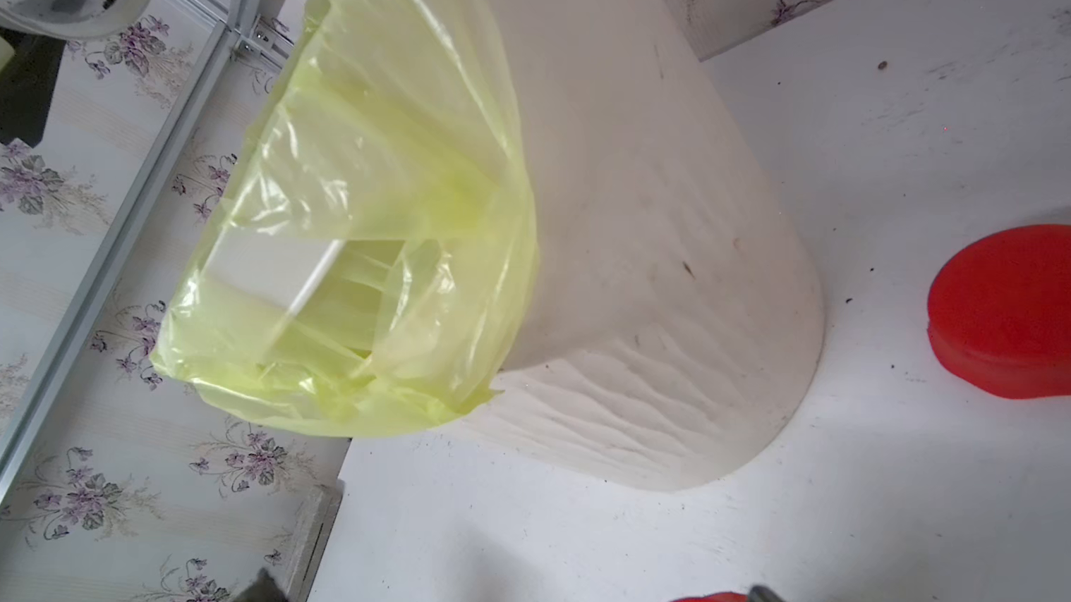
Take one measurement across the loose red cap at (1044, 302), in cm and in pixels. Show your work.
True span ≈ 7.1 cm
Edges: (1036, 225), (1054, 397)
Apparent span = √((1054 - 1036)² + (397 - 225)²) = 173 px
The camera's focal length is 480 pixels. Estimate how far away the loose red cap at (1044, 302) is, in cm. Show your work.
Depth = focal length × true span / apparent span = 480 × 7.1 / 173 = 19.7 cm
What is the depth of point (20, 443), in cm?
57.1
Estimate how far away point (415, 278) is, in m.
0.135
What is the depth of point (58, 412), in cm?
61.8
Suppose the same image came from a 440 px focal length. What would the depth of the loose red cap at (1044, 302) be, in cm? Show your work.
Depth = focal length × true span / apparent span = 440 × 7.1 / 173 = 18.1 cm
